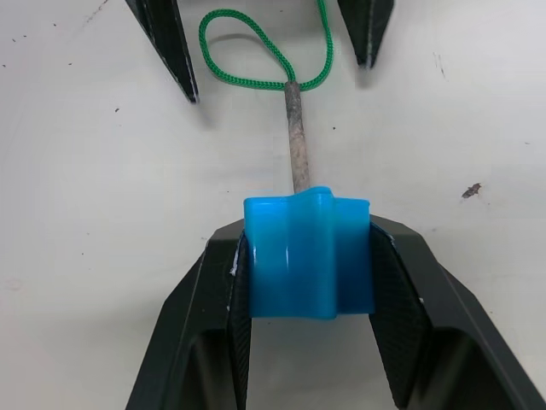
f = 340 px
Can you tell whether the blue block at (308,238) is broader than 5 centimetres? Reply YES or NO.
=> NO.
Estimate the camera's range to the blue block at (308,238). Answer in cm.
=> Around 7.6 centimetres.
